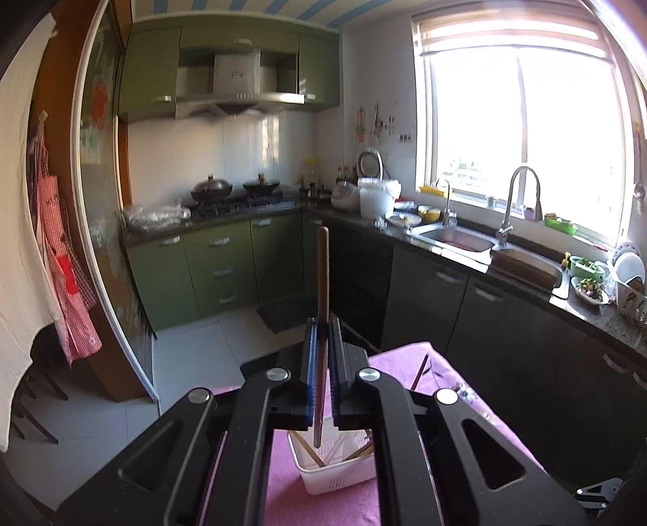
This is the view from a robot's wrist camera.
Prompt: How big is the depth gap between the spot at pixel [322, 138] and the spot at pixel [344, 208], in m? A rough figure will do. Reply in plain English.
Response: Along the optical axis, the spot at pixel [322, 138] lies beyond the spot at pixel [344, 208] by 0.6 m.

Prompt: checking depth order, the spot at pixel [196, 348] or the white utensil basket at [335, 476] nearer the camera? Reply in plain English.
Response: Of the white utensil basket at [335, 476] and the spot at pixel [196, 348], the one nearer the lens is the white utensil basket at [335, 476].

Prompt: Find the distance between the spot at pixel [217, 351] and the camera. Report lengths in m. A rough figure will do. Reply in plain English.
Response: The camera sees the spot at pixel [217, 351] at a depth of 1.5 m.

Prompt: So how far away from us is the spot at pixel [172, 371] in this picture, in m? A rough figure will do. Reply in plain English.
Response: From where the picture was taken, the spot at pixel [172, 371] is about 1.3 m away.

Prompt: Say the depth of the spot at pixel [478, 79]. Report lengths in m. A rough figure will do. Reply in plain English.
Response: The camera sees the spot at pixel [478, 79] at a depth of 1.0 m.

